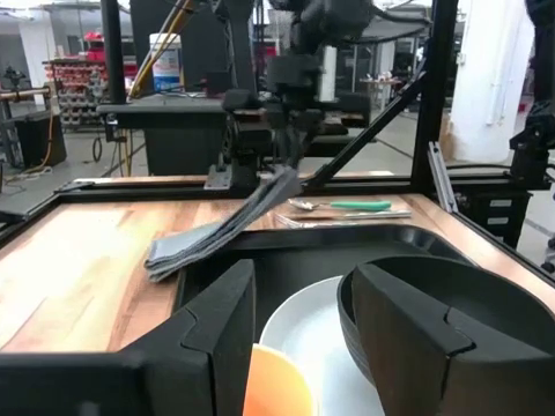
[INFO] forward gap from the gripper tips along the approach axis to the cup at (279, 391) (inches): 2.7
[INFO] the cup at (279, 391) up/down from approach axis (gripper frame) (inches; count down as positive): +4.4
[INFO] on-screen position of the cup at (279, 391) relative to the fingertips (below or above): below
